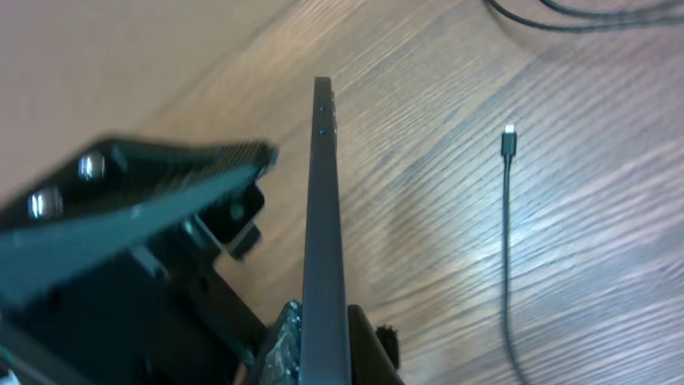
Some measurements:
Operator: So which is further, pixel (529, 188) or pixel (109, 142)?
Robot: Pixel (529, 188)
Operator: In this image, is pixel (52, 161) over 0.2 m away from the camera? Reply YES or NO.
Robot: YES
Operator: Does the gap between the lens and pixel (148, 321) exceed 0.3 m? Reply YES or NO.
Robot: NO
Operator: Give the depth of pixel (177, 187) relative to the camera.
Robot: 0.092 m
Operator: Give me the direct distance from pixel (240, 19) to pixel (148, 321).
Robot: 0.421 m
